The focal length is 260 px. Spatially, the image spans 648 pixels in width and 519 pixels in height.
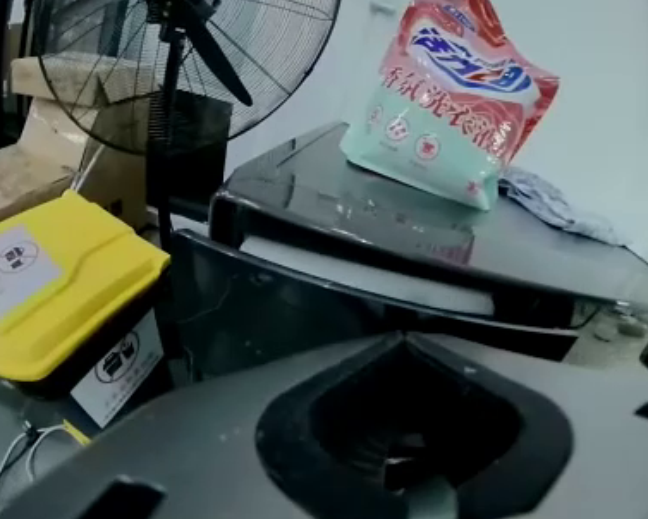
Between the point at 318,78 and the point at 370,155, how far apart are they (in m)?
0.671

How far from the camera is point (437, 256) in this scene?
138mm

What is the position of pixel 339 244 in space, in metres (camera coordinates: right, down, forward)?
(0.008, -0.008, 0.143)

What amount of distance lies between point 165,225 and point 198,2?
639 millimetres

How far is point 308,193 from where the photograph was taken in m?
0.168

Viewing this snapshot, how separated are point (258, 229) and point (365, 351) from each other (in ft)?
0.315

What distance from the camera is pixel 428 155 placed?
20.5 cm

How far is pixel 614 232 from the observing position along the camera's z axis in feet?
0.808

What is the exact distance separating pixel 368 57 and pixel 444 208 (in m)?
0.726

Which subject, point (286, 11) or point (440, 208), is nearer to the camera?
point (440, 208)

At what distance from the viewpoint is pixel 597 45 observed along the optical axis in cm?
38.8

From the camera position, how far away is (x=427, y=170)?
0.214 m

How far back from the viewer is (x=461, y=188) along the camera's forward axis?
0.210 meters

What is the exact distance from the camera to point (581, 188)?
2.329ft

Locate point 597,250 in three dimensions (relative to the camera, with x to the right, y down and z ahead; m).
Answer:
(0.343, 0.008, 0.218)

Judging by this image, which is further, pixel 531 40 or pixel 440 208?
pixel 531 40

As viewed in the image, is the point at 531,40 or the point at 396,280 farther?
the point at 531,40

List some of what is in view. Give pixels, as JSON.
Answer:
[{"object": "black standing fan", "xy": [188, 2]}, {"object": "drawer", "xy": [368, 280]}]
